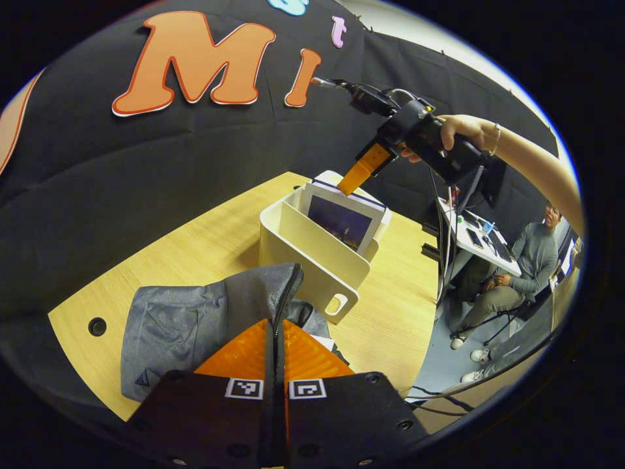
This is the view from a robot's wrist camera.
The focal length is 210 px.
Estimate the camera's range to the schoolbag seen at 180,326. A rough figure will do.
around 295 mm

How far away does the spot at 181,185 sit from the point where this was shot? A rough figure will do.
around 445 mm

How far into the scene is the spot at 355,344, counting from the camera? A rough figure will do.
around 388 mm

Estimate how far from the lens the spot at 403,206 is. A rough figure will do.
around 1369 mm

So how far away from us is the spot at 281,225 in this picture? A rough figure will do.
around 450 mm

